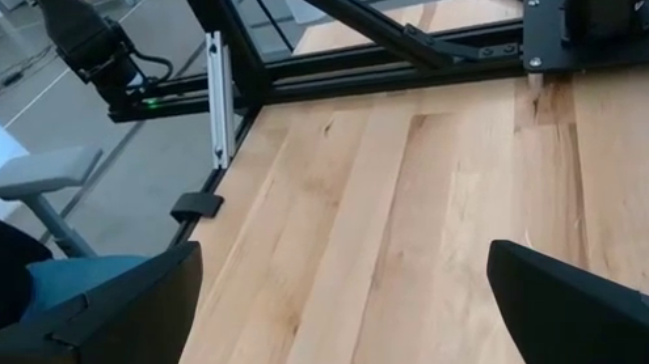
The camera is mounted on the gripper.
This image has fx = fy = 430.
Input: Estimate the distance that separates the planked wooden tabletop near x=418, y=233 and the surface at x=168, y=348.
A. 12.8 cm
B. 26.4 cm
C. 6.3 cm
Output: B
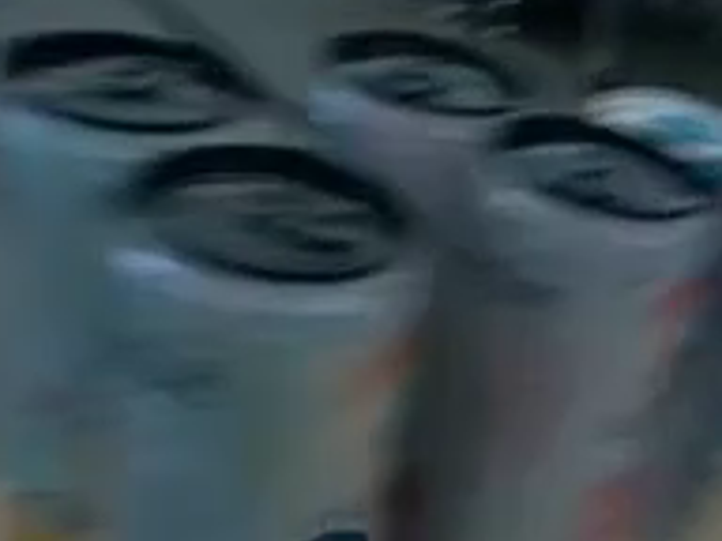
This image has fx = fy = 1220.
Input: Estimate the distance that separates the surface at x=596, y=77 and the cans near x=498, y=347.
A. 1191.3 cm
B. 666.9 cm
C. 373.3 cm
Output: C
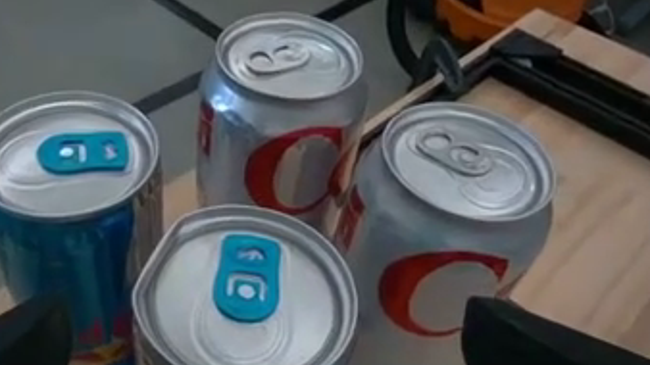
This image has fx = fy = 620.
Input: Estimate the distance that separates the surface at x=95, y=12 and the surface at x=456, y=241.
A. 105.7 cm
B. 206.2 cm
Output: B
